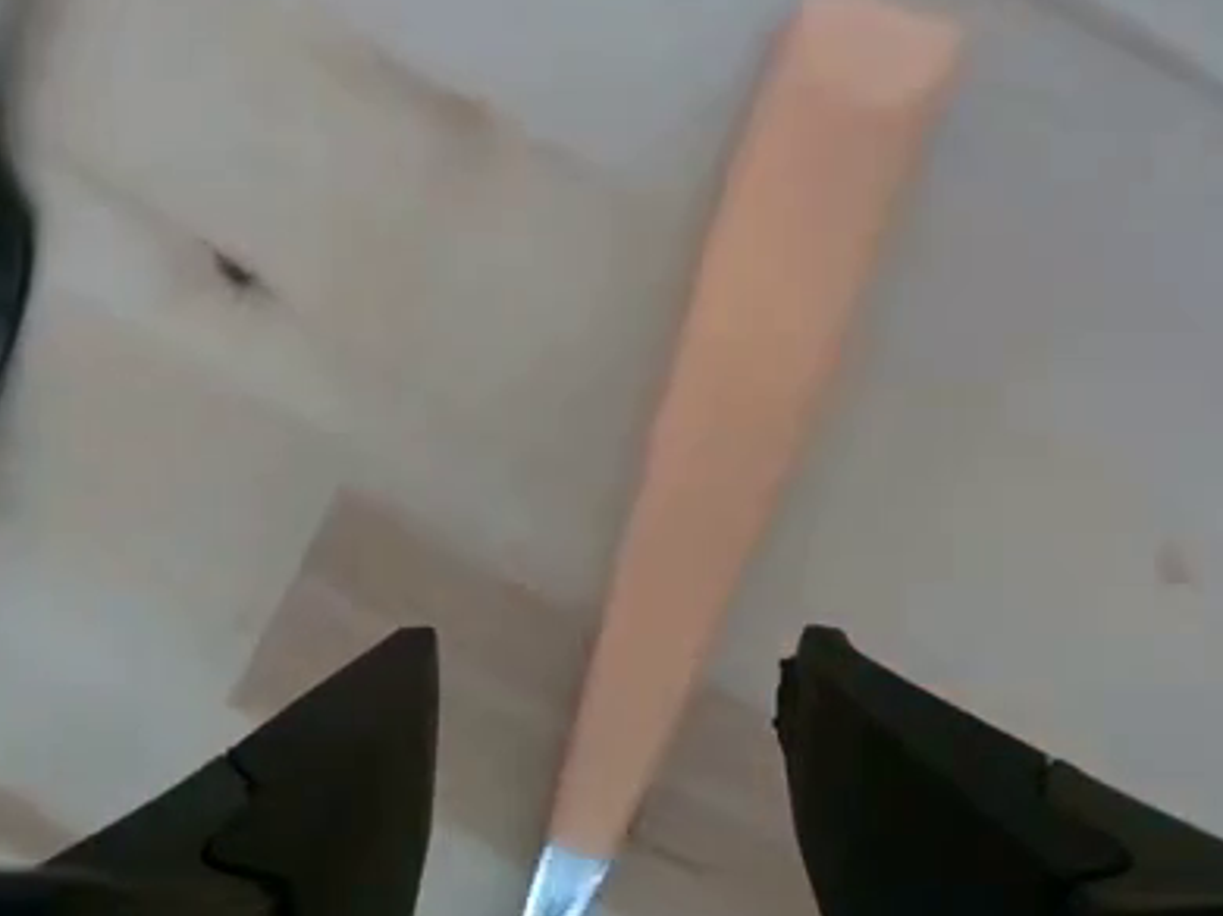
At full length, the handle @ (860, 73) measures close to 12 centimeters.
